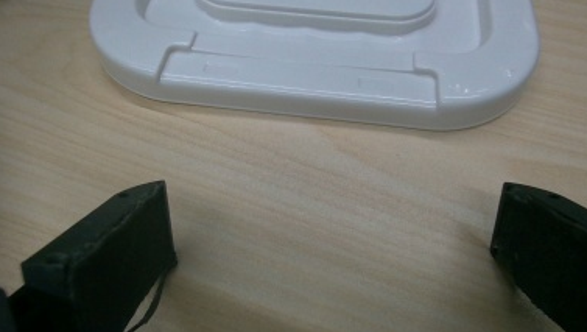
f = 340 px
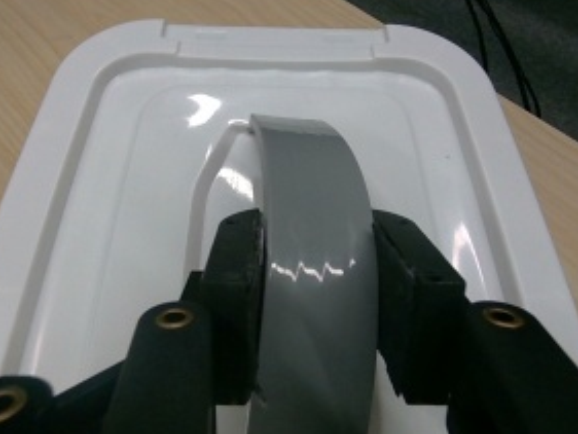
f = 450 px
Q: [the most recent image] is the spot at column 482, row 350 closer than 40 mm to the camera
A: no
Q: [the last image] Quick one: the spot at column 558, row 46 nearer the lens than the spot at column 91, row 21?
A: no
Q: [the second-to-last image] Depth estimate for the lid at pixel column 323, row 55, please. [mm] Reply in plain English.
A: Its depth is about 126 mm.
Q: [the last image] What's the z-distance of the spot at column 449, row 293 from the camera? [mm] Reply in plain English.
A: Estimated at 76 mm.
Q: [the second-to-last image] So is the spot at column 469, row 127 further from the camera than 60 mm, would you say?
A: yes
